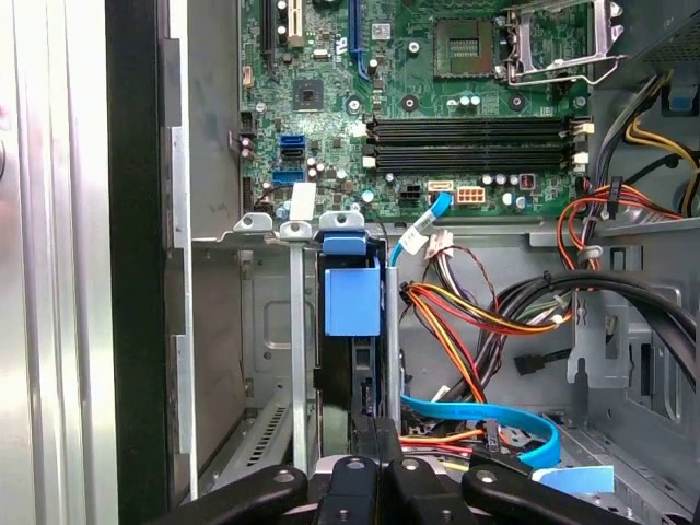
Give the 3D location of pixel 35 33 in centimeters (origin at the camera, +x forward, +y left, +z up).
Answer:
(32.3, 23.7, 17.7)

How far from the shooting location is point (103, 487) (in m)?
0.33

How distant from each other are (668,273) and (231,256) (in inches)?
10.23

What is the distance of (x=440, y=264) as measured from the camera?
0.30 meters

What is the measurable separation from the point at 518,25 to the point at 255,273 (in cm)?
25.6

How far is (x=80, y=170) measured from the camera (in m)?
0.33

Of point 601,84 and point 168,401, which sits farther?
point 601,84

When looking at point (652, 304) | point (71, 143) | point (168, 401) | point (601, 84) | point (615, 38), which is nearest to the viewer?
point (168, 401)

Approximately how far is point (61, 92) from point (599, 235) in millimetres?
402

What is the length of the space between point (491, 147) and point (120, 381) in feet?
0.86

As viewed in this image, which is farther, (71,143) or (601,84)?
(71,143)

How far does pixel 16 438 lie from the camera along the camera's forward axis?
33.2cm

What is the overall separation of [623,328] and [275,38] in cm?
30.1

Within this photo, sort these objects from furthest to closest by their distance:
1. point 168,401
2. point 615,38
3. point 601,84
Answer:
point 601,84 > point 615,38 > point 168,401

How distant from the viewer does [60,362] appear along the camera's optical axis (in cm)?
33.1

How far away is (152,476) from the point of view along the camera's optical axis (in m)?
0.15

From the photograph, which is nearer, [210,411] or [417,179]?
[210,411]

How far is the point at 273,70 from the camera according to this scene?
30.4 cm

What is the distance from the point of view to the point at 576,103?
0.984 feet

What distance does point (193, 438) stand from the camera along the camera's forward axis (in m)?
0.16

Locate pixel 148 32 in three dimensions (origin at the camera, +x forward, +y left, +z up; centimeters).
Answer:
(15.1, 7.1, 8.3)

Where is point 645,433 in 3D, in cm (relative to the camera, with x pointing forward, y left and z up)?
(24.9, -17.2, -9.6)

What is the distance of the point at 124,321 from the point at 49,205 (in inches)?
9.42
